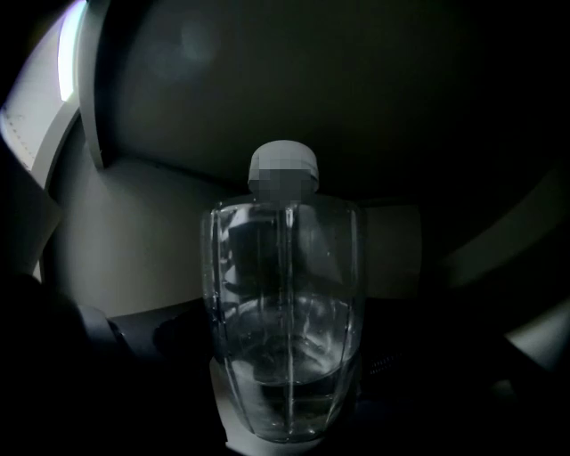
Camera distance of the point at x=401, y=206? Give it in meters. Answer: 0.21 m
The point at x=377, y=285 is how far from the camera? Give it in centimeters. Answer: 23 cm
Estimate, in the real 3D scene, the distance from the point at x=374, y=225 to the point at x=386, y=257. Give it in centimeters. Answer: 7 cm
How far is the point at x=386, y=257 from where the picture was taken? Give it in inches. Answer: 9 in
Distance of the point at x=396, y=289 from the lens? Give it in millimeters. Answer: 204 mm
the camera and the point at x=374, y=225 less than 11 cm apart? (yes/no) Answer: no
